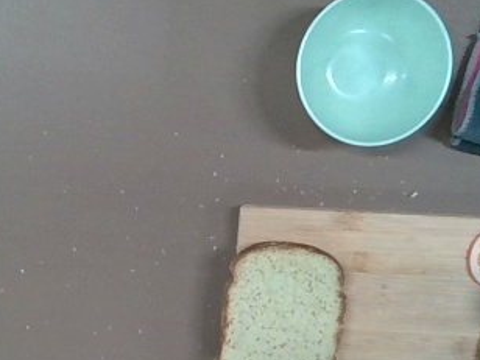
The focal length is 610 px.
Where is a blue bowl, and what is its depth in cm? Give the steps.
Location: (376, 61)
Opposite edges: (296, 66), (452, 66)
Apparent size = 452 − 296 = 156 px
True size ≈ 11.8 cm
Depth = focal length × true size / apparent size = 610 × 11.8 / 156 = 46.1 cm
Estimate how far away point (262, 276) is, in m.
0.528
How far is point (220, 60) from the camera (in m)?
0.521
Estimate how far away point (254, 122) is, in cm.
53.2
